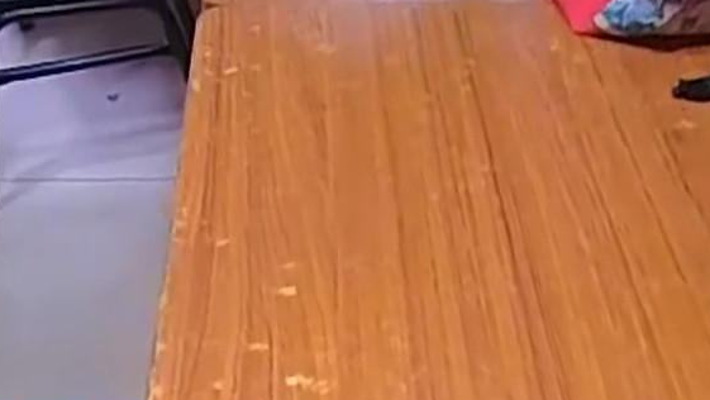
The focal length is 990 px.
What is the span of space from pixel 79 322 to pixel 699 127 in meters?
0.924

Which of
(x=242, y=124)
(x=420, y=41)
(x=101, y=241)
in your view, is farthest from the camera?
(x=101, y=241)

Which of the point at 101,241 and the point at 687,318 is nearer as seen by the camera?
the point at 687,318

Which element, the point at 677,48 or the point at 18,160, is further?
the point at 18,160

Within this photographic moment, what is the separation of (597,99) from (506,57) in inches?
2.54

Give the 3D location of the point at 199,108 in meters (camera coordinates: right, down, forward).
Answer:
(-0.095, -0.056, 0.605)

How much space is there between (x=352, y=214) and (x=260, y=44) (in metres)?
0.171

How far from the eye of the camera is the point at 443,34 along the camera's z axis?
26.33 inches

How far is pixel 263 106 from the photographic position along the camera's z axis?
605mm

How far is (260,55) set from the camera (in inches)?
25.45

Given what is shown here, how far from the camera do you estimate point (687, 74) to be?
63.9cm

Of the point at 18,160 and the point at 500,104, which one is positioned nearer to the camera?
the point at 500,104

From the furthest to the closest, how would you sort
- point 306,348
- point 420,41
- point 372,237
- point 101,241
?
point 101,241 > point 420,41 > point 372,237 > point 306,348

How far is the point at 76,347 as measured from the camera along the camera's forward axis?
129.4 centimetres

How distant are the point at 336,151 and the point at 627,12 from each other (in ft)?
0.740

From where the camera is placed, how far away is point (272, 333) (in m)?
0.478

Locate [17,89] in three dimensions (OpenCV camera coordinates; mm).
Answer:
(-480, -157, 1393)

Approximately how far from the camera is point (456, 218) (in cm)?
53.2

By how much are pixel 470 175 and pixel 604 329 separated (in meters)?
0.119

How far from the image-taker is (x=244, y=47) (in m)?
0.650

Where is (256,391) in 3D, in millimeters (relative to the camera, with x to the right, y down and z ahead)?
(-45, 87, 451)

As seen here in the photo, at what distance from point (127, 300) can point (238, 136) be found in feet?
2.571

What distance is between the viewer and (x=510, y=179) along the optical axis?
0.563 m
